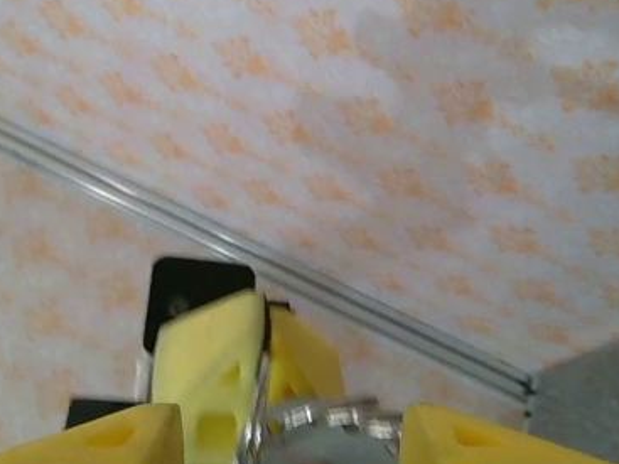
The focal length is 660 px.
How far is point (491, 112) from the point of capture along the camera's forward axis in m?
0.510

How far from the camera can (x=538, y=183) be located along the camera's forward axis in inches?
22.03

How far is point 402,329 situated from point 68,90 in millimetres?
516

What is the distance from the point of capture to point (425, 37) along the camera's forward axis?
47.1 cm

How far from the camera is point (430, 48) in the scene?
18.82 inches

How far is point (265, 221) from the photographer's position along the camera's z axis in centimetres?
82.3

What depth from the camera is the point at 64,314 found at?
0.819 metres

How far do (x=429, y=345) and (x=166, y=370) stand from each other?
0.759 metres

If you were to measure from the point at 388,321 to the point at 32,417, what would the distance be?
0.452 m

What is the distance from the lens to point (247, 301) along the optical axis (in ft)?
0.540

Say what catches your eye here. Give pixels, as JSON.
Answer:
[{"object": "keyring", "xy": [338, 415]}]

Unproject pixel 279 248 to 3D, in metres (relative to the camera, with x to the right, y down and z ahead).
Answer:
(-0.041, 0.021, 0.871)

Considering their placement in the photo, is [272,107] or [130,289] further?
[130,289]

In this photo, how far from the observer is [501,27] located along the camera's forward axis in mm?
438

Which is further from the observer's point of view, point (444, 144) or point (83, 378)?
point (83, 378)

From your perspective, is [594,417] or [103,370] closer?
[594,417]

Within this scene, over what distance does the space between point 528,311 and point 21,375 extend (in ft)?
1.949

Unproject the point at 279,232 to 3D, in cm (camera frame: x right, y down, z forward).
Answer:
(-3.9, -0.1, 83.2)
